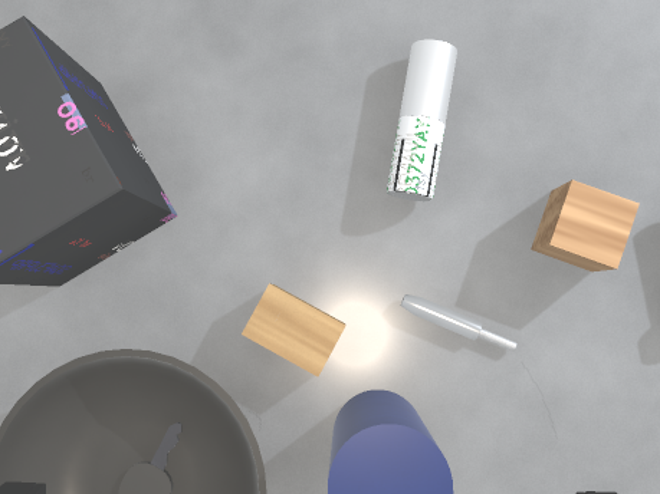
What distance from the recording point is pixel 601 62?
0.316m

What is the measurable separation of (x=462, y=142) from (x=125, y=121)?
0.160 meters

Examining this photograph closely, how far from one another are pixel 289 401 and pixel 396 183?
110 millimetres

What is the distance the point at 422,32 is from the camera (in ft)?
1.047

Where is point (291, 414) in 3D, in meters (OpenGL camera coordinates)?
(-0.018, -0.076, -0.307)

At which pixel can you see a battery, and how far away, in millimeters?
[422, 121], 294 millimeters

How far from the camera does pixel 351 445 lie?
8.74 inches

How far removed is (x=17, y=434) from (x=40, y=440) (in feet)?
0.040

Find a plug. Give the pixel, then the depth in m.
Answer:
(452, 320), 0.300 m

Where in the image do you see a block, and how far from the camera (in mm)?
(294, 329), 290 mm

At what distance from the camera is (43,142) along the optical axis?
9.37 inches

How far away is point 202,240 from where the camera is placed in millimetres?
314

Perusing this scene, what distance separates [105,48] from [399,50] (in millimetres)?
142

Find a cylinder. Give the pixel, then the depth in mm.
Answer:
[387, 474], 221 mm

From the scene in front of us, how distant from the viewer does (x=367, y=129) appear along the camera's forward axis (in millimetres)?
316

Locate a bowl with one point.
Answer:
[118, 432]

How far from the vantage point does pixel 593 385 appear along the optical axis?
0.304 m

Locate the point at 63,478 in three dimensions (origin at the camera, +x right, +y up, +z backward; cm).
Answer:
(-11.9, -10.4, -30.1)

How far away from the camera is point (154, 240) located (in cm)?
31.4

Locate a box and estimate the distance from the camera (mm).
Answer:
(22,161), 238 mm
